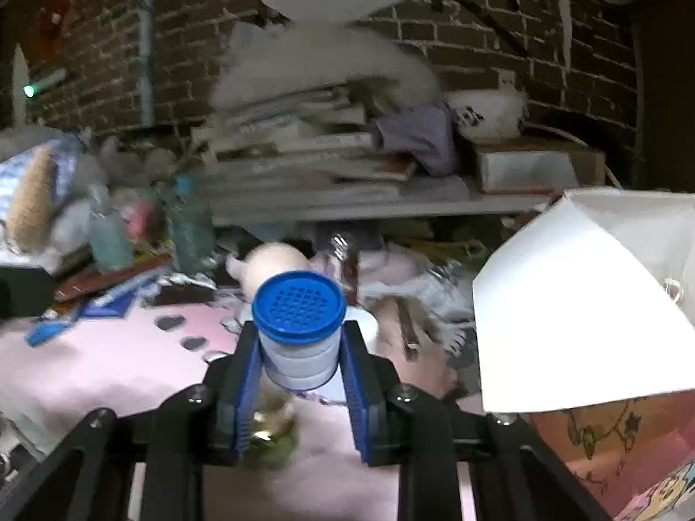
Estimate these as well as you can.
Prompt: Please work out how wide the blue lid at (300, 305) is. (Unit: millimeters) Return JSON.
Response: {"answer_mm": 29}

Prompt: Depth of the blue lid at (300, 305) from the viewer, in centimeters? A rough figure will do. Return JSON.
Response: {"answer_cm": 10}

